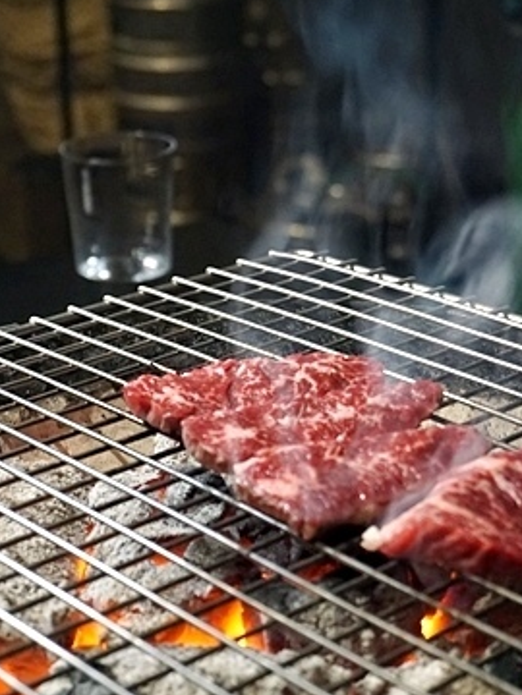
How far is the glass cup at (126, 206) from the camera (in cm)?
111.6
